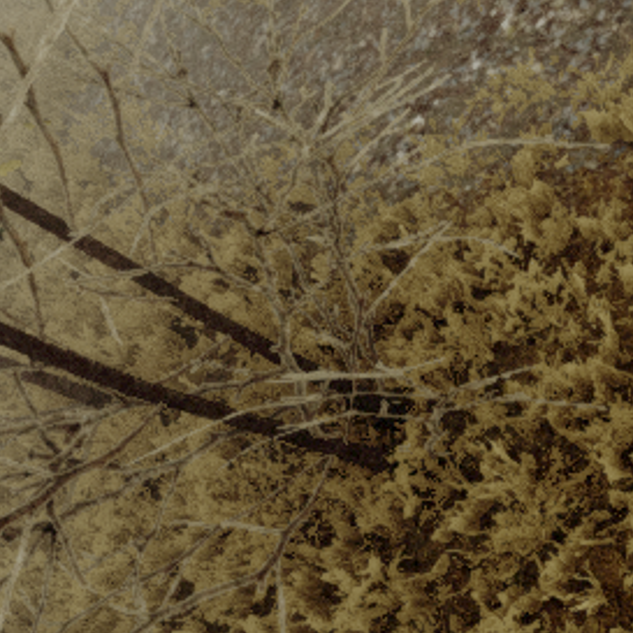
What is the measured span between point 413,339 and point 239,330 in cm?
132

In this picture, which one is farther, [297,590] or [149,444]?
[149,444]

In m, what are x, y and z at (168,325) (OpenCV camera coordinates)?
(-1.46, 0.10, 8.14)

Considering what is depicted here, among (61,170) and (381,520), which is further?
(381,520)

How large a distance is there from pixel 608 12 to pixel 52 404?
638cm

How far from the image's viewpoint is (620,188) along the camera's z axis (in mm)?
5267

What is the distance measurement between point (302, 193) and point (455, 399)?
2846 millimetres

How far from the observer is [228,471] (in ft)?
20.9

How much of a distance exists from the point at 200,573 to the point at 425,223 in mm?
3355

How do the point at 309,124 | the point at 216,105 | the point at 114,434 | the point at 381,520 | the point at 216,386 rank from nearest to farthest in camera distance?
the point at 216,386, the point at 381,520, the point at 114,434, the point at 309,124, the point at 216,105

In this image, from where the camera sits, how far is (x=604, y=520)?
14.6ft

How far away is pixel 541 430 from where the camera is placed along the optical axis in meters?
4.97

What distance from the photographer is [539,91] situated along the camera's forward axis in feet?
20.2

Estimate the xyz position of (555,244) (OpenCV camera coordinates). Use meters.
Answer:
(1.78, -0.53, 5.26)

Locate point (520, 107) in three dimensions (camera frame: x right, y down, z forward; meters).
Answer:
(1.77, -1.78, 6.15)

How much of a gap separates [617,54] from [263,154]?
403 cm

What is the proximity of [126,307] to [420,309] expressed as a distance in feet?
11.4

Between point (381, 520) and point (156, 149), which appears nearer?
point (381, 520)

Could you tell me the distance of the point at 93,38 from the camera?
40.4 ft

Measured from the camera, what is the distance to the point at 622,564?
13.8 ft

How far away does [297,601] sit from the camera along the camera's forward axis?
18.1 feet

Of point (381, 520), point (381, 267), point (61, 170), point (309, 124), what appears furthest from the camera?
point (309, 124)

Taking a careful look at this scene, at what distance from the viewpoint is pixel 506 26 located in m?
6.71
